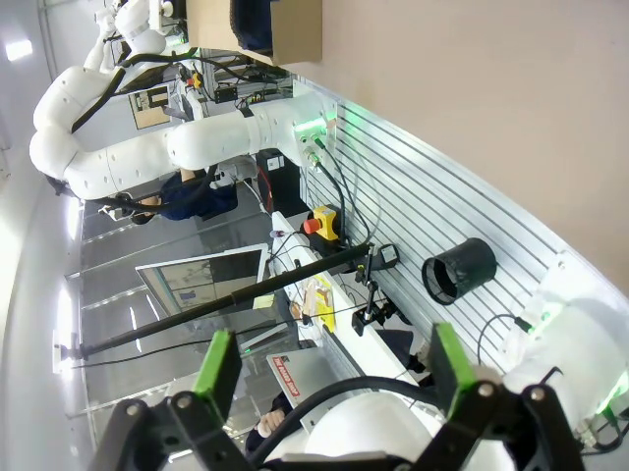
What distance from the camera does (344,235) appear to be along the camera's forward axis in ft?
3.134

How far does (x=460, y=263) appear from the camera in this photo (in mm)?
502

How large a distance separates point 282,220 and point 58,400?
256.6 cm

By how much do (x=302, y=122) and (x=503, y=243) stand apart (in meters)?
0.548

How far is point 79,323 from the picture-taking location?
303.7 cm

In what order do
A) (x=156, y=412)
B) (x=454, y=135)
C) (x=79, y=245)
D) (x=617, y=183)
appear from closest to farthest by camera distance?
(x=156, y=412), (x=617, y=183), (x=454, y=135), (x=79, y=245)

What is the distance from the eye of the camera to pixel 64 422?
2.019m

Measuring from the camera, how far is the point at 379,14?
0.370 metres

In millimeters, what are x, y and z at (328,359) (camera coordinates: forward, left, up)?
(1111, -46, -383)

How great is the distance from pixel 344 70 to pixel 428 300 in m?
0.495

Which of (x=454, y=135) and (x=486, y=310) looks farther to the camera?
(x=486, y=310)

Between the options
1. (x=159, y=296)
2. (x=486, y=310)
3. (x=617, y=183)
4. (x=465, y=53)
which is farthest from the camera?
(x=159, y=296)

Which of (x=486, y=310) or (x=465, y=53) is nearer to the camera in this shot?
(x=465, y=53)

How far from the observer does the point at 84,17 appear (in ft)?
13.398

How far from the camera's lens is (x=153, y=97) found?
2613 millimetres

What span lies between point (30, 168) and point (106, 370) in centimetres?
239.9

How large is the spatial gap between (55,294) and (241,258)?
3.047m

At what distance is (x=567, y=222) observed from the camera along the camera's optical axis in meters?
0.255

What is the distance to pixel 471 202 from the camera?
0.535 m

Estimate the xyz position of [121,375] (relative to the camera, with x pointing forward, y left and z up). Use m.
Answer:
(2.719, 1.757, -1.207)

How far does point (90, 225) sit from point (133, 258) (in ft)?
3.299

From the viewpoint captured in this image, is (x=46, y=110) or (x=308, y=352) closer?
(x=46, y=110)

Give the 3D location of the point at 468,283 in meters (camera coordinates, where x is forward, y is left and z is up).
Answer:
(0.498, -0.233, -0.061)
